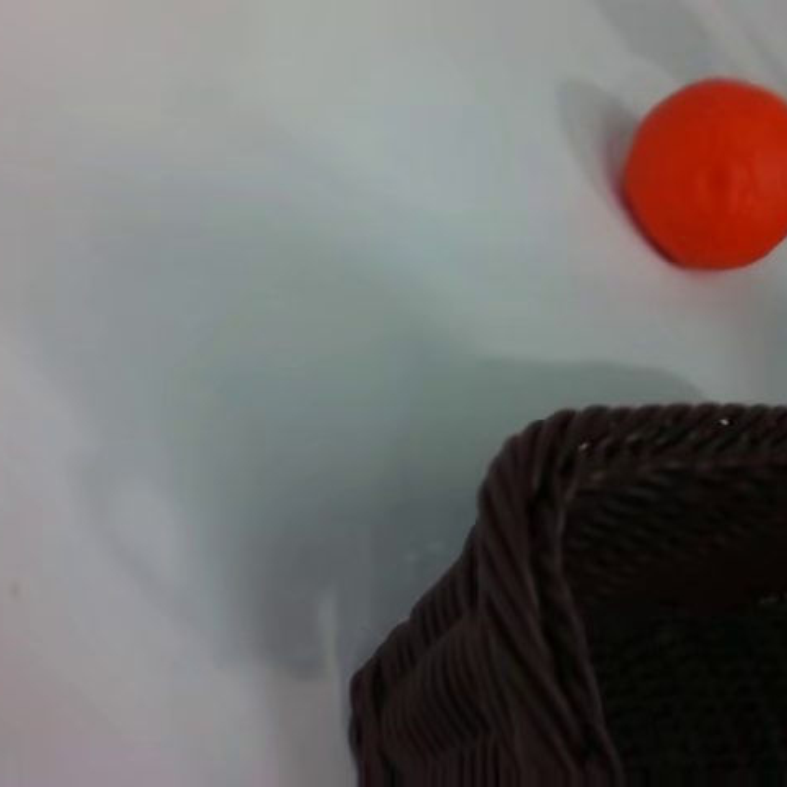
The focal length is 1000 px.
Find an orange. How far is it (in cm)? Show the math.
Location: (718, 172)
Edge pixels: (668, 97), (770, 252)
Apparent size = sqrt((770 - 668)^2 + (252 - 97)^2) = 186 px
Actual size ≈ 8.0 cm
Depth = focal length * actual size / apparent size = 1000 * 8.0 / 186 = 43.0 cm
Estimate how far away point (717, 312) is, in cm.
44.7
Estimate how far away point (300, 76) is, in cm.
36.8
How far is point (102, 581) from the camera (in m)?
0.24
